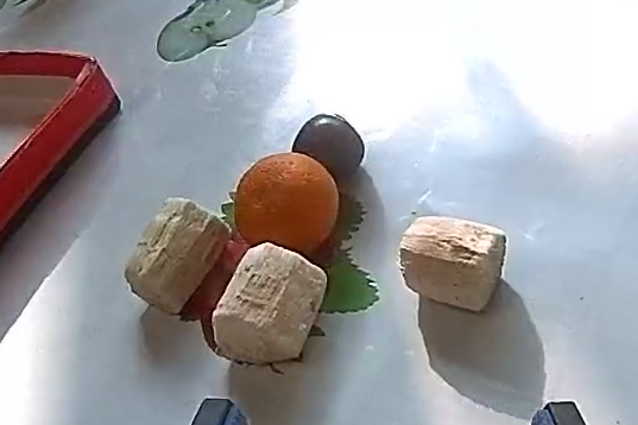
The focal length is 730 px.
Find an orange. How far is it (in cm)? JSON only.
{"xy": [289, 197], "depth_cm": 23.3}
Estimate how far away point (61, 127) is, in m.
0.309
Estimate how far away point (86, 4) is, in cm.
45.7
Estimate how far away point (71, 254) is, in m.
0.283
